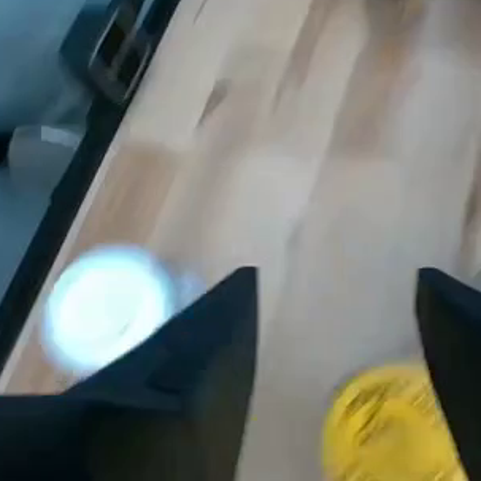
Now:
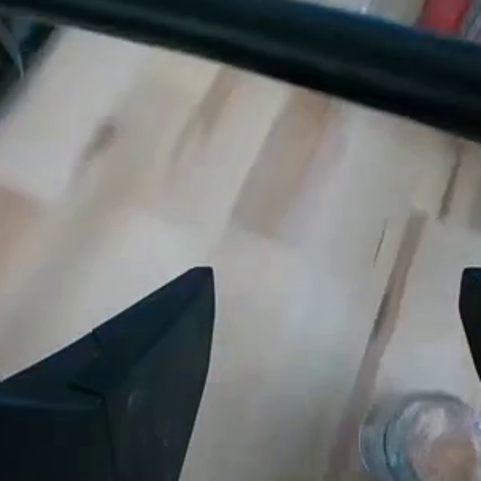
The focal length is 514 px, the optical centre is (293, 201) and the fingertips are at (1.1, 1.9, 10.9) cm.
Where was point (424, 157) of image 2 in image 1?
out of view
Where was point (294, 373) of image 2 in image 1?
[402, 257]
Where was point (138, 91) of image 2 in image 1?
[238, 55]
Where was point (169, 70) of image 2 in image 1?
[260, 35]
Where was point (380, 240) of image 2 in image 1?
[463, 143]
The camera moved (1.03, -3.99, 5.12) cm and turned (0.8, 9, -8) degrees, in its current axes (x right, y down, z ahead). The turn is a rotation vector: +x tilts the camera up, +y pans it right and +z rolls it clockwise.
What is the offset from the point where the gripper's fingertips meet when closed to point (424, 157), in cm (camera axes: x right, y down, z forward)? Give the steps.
Match in image 1: out of view, so can't triangulate
Estimated depth ≈ 29.7 cm
Right of the camera = (x - centre x) × depth / focal length = (424 - 293) × 29.7 / 514 = 7.6 cm
Down from the camera = (y - centre y) × depth / focal length = (157 - 201) × 29.7 / 514 = -2.5 cm
From the fingertips = (right, down, depth) - fingertips = (7.6, -2.5, 29.7) - (1.1, 1.9, 10.9) = (6.5, -4.4, 18.8) cm
Is that point where the fingertips would close? no
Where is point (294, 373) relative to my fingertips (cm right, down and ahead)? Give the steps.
Match in image 1: (402, 257)
Lens distortion: small
Without the rotation = (402, 257) rotated by (-0.8, -9, 8) degrees = (311, 272)
Shift in y = 272 - 373 = -101 px
Pixels from centre = 272 - 201 = 71 px
Depth = (focal length × move down - pixels from centre × move ahead) / shift = (514 × (-3.99) - 71 × 5.12) / (-101) = (-2050.86 - 363.52) / (-101) = -2414.38 / (-101) = 23.9 cm
Right of the camera = (x - centre x) × depth / focal length = (294 - 293) × 23.9 / 514 = 0.0 cm
Down from the camera = (y - centre y) × depth / focal length = (373 - 201) × 23.9 / 514 = 8.0 cm
From the fingertips = (right, down, depth) - fingertips = (0.0, 8.0, 23.9) - (1.1, 1.9, 10.9) = (-1.1, 6.1, 13.0) cm
Is that point where the fingertips would close? no
